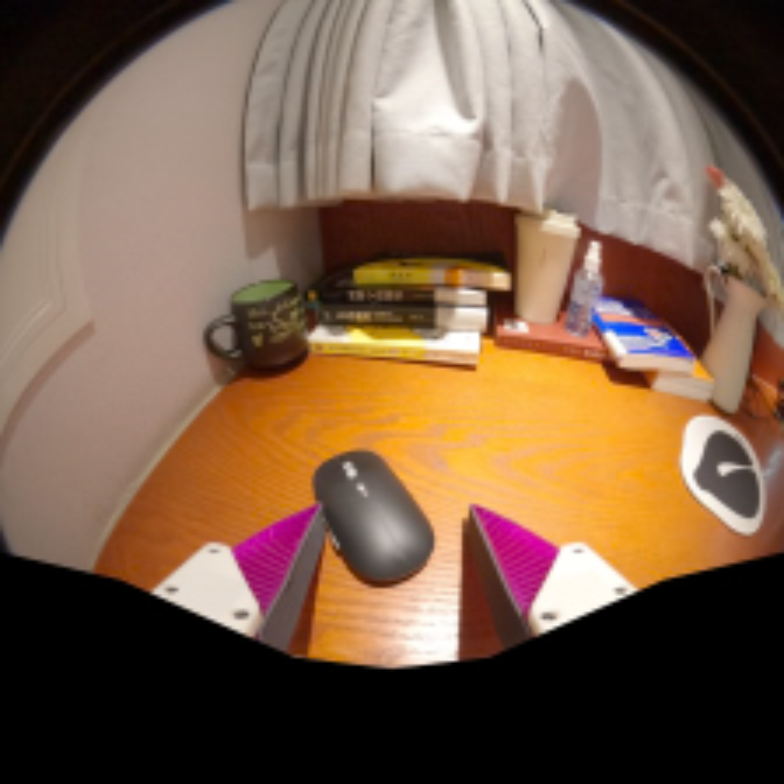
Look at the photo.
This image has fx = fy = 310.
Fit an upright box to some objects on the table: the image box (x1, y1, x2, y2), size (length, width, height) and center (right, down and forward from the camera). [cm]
black computer mouse: [315, 452, 434, 584]; [9.3, 5.5, 3.2]; [-1.4, 8.3, 18.8] cm

